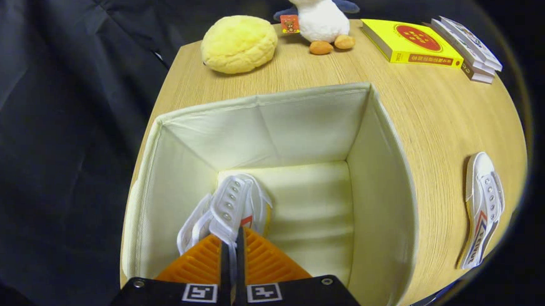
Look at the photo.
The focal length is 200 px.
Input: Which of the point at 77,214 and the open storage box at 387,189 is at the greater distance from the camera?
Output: the point at 77,214
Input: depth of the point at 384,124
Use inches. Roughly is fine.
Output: 5 inches
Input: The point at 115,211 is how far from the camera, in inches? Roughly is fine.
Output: 22 inches
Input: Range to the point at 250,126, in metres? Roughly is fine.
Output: 0.18 metres
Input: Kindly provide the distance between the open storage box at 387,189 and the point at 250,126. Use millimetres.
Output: 132 millimetres
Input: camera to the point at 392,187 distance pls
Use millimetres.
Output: 130 millimetres
